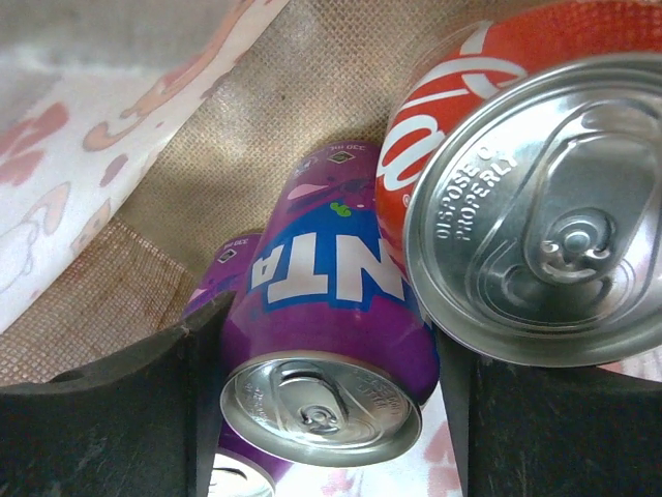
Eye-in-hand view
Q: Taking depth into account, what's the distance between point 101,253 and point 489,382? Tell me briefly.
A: ~0.179 m
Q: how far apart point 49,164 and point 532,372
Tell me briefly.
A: roughly 0.118 m
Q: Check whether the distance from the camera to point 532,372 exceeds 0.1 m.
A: Nope
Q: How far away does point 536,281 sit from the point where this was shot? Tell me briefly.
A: Roughly 0.073 m.
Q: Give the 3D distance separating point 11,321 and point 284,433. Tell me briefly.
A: Just about 0.109 m.
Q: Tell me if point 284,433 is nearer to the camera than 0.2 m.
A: Yep
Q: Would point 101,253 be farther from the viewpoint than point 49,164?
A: Yep
